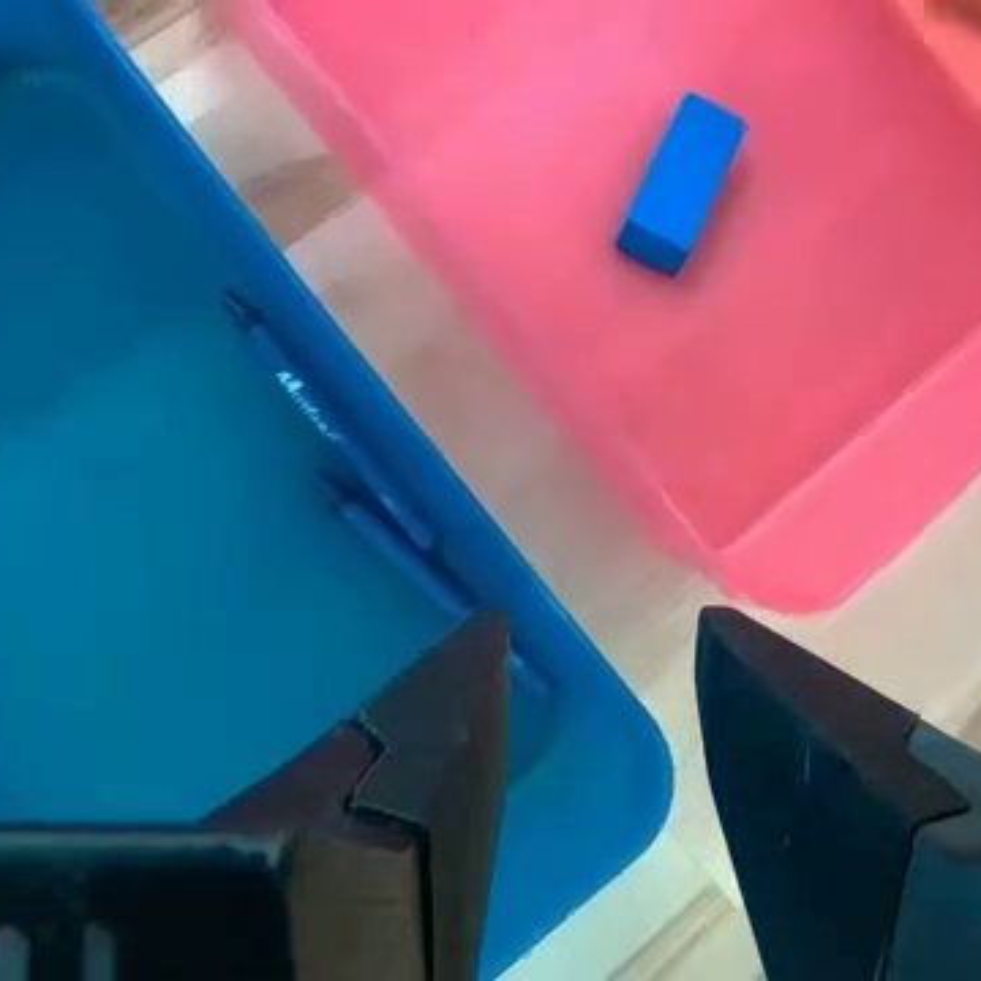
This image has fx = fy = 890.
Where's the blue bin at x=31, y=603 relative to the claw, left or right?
Left
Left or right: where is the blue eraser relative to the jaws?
Right
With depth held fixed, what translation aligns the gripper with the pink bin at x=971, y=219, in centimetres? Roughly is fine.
12cm to the right / 4cm up
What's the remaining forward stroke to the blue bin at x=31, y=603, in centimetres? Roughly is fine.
11cm
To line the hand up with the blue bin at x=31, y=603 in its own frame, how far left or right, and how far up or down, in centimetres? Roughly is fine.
14cm to the left / 5cm down
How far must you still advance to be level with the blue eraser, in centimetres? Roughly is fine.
17cm
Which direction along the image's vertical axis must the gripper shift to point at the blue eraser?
Up
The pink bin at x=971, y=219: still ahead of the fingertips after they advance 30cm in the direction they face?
No
